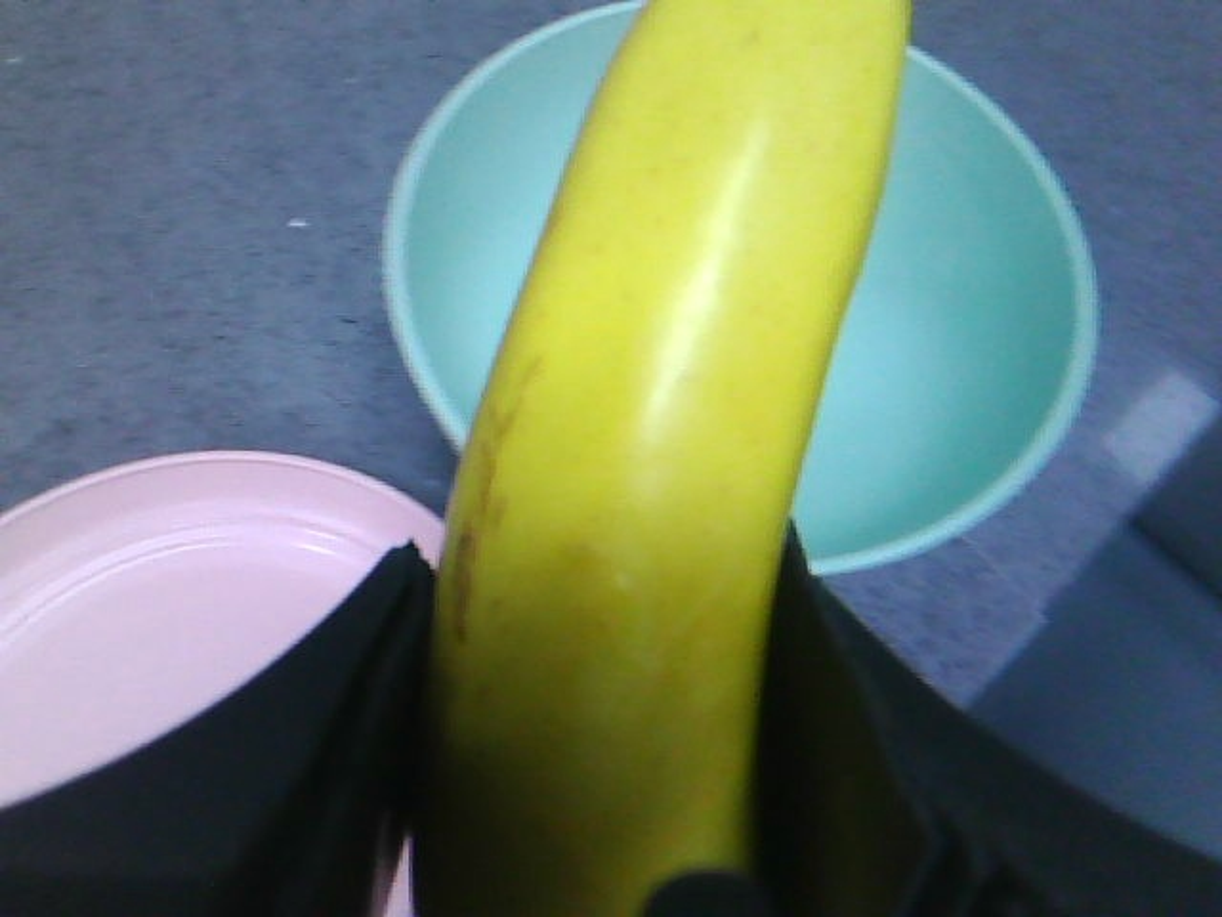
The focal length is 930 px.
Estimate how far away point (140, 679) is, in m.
0.276
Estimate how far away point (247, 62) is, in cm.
40.2
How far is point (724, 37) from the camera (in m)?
0.104
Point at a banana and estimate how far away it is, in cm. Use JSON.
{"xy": [631, 467], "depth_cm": 9.5}
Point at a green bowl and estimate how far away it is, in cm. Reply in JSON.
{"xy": [965, 352], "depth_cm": 30.7}
